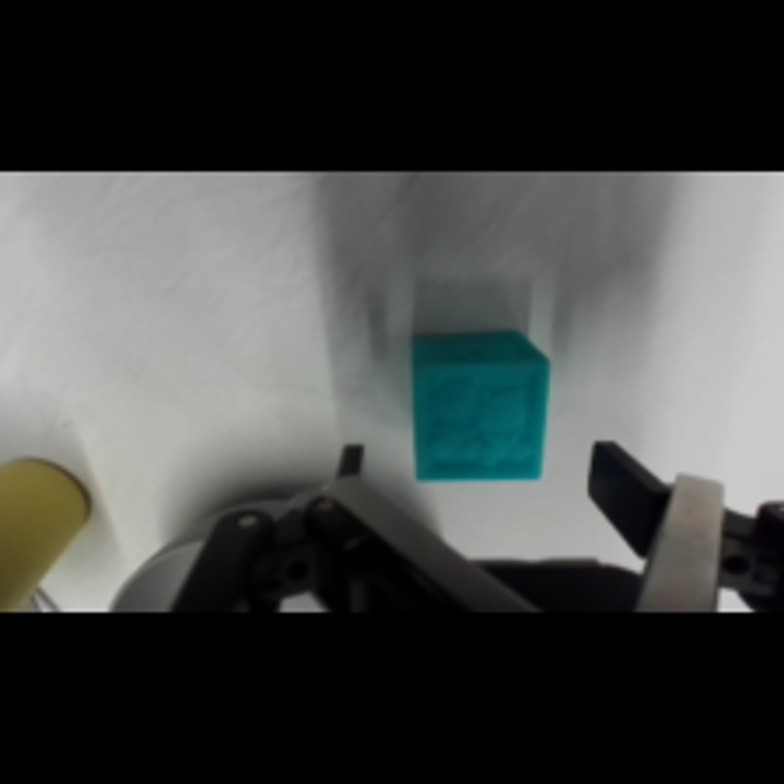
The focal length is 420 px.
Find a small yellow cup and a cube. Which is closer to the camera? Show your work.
Small yellow cup: at (43, 509), depth ~ 22.3 cm
Cube: at (481, 400), depth ~ 17.1 cm
Comparison: 17.1 < 22.3
Answer: cube
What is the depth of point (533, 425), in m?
0.174
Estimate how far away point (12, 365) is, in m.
0.226
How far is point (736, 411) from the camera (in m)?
0.220
